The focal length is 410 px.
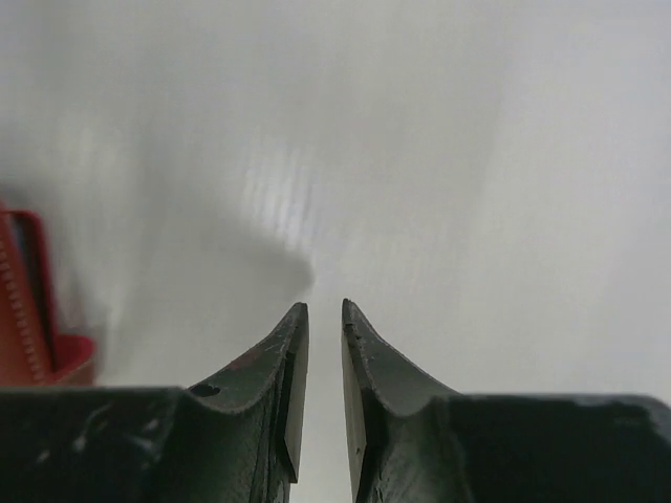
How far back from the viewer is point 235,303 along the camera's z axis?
0.159 m

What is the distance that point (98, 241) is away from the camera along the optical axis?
134mm

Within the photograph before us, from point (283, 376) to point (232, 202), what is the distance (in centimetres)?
8.1

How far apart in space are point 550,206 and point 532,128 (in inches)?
1.72

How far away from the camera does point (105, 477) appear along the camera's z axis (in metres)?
0.030

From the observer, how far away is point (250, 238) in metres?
0.154

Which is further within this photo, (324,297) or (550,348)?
(550,348)

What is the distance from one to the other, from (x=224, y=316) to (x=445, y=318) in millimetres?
106

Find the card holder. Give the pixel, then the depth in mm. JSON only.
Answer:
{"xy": [26, 304], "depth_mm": 118}

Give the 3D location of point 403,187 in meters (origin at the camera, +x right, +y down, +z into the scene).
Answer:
(0.029, -0.029, 0.174)

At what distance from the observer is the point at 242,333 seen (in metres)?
0.163

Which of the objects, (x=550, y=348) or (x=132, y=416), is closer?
(x=132, y=416)

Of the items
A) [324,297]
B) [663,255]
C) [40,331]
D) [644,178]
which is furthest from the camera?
[663,255]

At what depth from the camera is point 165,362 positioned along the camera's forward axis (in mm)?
154

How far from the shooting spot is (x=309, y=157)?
155 mm

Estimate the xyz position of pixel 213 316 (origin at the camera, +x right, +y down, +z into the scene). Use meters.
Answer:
(-0.047, 0.024, 0.157)

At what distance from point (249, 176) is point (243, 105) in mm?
24

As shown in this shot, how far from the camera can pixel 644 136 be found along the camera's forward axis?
0.225m
